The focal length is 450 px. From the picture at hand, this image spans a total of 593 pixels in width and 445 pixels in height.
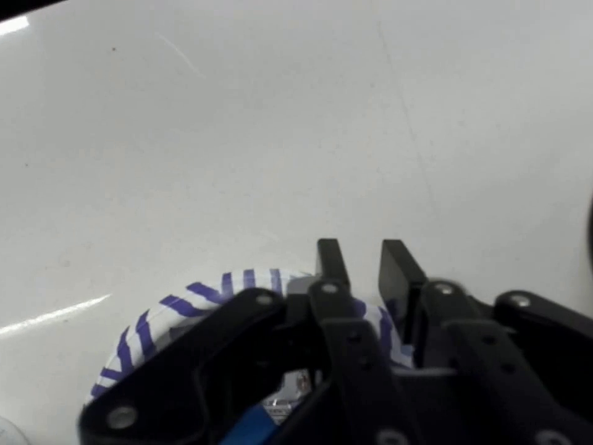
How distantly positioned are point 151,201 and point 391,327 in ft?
0.40

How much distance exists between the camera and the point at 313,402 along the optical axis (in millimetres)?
88

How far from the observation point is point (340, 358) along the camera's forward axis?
91 millimetres

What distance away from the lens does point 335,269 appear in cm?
14.2

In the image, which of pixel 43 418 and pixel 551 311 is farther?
pixel 43 418

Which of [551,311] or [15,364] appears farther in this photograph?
[15,364]

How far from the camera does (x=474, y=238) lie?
0.727ft

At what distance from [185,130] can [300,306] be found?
119 millimetres

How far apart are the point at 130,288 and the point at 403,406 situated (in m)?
0.17

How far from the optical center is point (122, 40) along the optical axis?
20.7cm

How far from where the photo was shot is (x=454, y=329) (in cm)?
10.2

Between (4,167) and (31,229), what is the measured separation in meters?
0.03

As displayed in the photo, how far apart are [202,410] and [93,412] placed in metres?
0.02

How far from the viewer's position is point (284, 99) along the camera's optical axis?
0.697ft

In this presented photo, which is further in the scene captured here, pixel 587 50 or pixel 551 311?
pixel 587 50

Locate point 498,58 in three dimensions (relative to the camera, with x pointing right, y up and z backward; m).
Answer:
(0.094, 0.077, -0.218)

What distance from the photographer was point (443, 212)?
8.66 inches

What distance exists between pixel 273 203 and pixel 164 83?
0.07 metres

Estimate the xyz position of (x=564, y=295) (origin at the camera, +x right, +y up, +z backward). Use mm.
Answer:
(129, -35, -226)

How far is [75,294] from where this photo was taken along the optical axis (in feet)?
0.69

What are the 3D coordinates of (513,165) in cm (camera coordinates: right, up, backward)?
(10.3, 2.7, -22.1)
